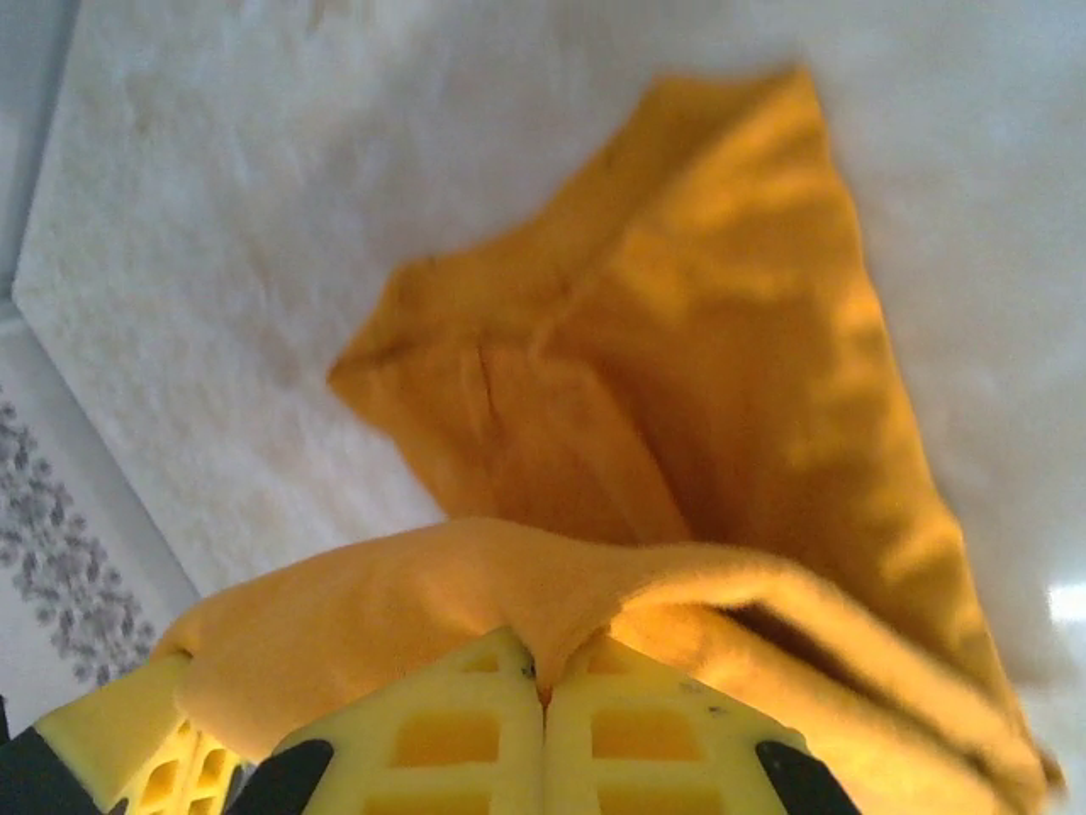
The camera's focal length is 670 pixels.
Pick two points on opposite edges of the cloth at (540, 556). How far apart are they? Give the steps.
True size ≈ 20.3 cm
Edge pixels: (187, 683), (914, 422)
Apparent size = √((914 - 187)² + (683 - 422)²) = 772 px
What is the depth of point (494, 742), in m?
0.07
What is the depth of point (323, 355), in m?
0.33
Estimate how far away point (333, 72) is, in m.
0.25
